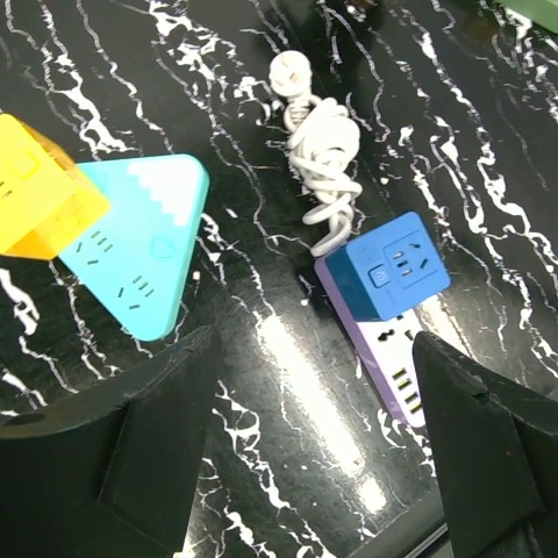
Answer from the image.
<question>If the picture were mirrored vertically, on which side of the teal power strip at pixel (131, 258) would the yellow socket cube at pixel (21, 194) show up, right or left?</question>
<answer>left</answer>
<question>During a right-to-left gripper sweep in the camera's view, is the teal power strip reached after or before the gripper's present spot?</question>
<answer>after</answer>
